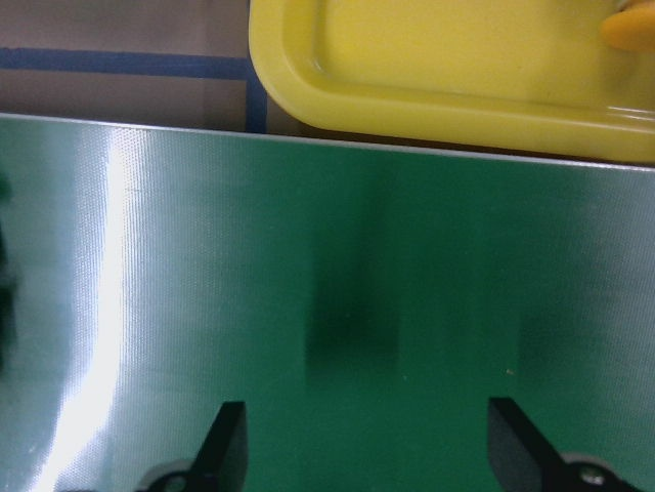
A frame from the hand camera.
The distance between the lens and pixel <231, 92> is 9 inches.
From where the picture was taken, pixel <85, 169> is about 6 inches away.
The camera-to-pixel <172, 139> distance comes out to 6 inches.
